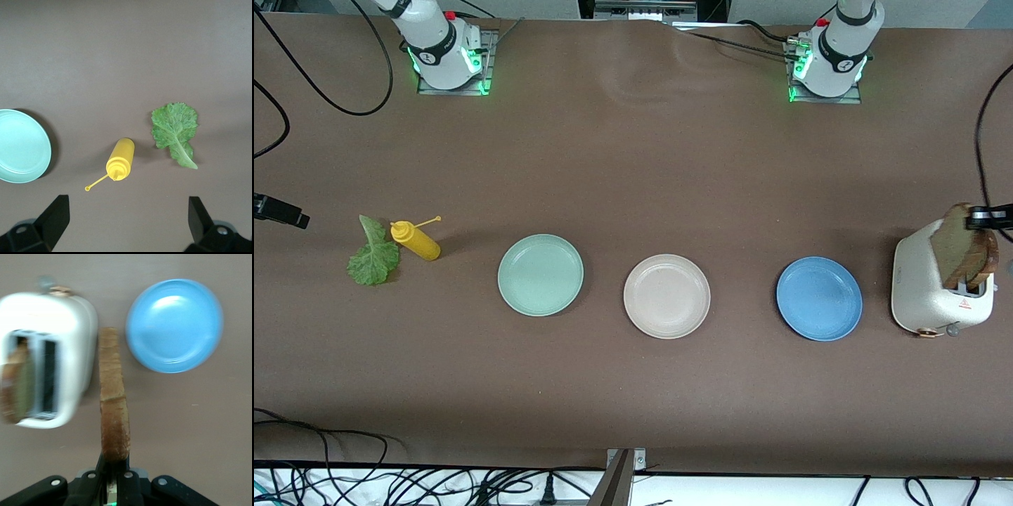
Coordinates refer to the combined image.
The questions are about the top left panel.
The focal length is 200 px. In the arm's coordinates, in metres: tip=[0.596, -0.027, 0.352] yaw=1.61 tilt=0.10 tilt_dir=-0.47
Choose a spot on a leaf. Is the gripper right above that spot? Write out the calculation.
Leaf: pixel (176, 128)
Going straight down, the gripper lands at: (145, 122)
Gap right in the picture: about 0.075 m
Gap up in the picture: about -0.013 m
Picture right, in the arm's axes = (cos(yaw), sin(yaw)) = (cos(1.61), sin(1.61)) = (-0.039, 0.999)
Picture up, in the arm's axes = (-sin(yaw), cos(yaw)) = (-0.999, -0.039)
Move = gap right * picture right + gap up * picture up = 0.075 * (-0.039, 0.999) + (-0.013) * (-0.999, -0.039) = (0.010, 0.075) m
Goal = tip + move = (0.596, -0.027) + (0.010, 0.075) = (0.606, 0.048) m
Distance to move = sqrt(0.010^2 + 0.075^2) = 0.076 m
Lined up (within 0.02 m)? 0.076 >= 0.02, so no
